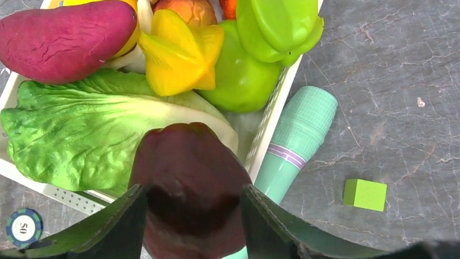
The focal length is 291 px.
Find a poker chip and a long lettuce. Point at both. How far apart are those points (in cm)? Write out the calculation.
Poker chip: pixel (24, 227), depth ≈ 30.2 cm
Long lettuce: pixel (81, 139), depth ≈ 19.4 cm
Difference across the image ≈ 13.4 cm
Depth difference = 30.2 - 19.4 = 10.8 cm
Straight-line distance = √(difference across the image² + depth difference²) = √(13.4² + 10.8²) = 17.2 cm
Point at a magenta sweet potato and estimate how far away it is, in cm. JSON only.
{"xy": [64, 38], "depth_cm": 17.7}
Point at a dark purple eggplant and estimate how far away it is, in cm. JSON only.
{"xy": [188, 161], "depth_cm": 14.6}
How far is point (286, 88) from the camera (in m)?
0.206
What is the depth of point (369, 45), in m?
0.287
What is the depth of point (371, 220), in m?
0.269
